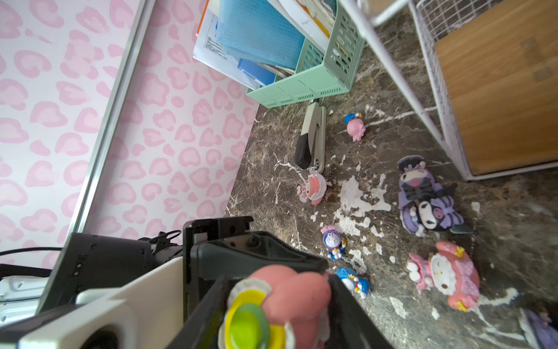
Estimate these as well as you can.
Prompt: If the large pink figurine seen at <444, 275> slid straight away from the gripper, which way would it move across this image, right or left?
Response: right

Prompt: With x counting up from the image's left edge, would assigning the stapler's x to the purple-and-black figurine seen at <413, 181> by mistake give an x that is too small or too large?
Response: too small

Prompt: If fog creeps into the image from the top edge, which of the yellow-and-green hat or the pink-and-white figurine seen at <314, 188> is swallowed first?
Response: the pink-and-white figurine

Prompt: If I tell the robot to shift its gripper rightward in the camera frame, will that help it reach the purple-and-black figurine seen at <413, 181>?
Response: yes

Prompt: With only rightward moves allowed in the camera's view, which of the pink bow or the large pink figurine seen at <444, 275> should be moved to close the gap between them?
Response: the pink bow

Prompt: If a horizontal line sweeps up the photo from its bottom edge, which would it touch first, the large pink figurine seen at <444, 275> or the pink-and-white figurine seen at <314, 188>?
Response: the large pink figurine

